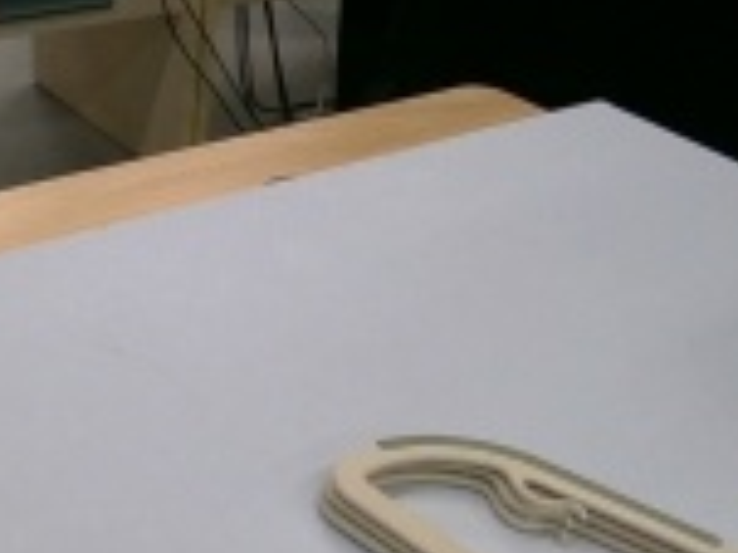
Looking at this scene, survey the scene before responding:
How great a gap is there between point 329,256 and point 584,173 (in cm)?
19.9

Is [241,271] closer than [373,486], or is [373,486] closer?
[373,486]

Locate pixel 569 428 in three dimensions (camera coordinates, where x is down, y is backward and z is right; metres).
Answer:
(0.062, -0.441, 0.079)

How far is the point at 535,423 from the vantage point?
440 mm

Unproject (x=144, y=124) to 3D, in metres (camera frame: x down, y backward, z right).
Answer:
(-0.279, -1.951, -0.417)

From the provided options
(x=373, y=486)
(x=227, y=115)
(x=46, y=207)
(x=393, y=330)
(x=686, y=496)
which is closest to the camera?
(x=373, y=486)

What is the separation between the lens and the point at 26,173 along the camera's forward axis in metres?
1.855

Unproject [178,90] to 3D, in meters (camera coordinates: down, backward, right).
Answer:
(-0.322, -1.853, -0.334)

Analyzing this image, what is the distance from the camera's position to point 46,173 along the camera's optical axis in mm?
1867

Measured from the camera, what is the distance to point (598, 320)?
1.702 ft

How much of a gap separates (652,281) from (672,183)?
0.130m

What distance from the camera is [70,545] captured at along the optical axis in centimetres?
33.7

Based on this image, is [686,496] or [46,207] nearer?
[686,496]

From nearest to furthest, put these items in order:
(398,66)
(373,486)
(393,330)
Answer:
1. (373,486)
2. (393,330)
3. (398,66)

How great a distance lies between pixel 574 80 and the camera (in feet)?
4.754

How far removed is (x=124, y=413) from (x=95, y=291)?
9.2cm

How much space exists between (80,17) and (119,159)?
1.210 ft

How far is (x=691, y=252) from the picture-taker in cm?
59.2

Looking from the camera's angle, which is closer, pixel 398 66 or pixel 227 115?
pixel 398 66

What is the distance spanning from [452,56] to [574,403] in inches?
49.20

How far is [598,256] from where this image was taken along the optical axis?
0.574 metres

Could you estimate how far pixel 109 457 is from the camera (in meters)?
0.379

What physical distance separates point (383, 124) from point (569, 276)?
0.229m
